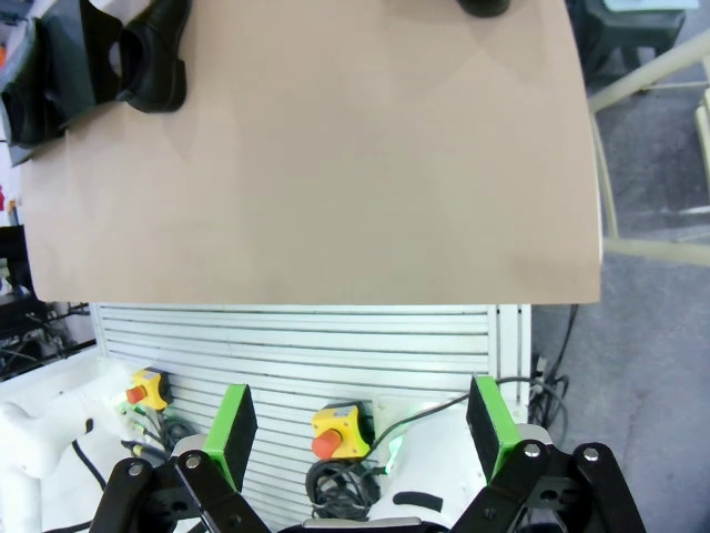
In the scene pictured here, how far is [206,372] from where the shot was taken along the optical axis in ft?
2.575

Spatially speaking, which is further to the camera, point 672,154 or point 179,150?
point 672,154

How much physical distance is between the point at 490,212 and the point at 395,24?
229 mm

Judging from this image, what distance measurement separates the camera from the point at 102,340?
3.101ft

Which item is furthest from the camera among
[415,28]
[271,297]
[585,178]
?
[271,297]

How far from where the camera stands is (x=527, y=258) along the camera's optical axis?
37.8 centimetres

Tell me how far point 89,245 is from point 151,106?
1.169 feet

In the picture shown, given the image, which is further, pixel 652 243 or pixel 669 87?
pixel 669 87

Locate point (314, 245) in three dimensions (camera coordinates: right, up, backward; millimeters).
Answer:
(-47, 34, -469)

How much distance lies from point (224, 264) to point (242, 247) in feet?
0.137

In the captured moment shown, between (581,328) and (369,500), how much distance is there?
88.3cm

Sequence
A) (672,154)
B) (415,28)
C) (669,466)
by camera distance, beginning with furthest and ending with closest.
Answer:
(669,466) > (672,154) > (415,28)

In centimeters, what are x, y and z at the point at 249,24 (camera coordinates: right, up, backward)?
(-13.9, 32.8, -44.6)

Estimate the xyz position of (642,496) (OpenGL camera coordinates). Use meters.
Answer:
(1.137, -0.876, -1.114)

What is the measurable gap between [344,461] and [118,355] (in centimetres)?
67.2

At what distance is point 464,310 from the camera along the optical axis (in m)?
0.550

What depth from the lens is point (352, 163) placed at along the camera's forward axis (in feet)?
1.414

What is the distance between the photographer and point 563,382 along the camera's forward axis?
1174mm

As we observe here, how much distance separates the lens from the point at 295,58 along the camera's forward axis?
1.413 feet

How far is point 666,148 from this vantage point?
92.8 centimetres

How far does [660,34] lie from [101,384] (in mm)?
1555

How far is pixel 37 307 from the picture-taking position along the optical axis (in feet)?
7.639
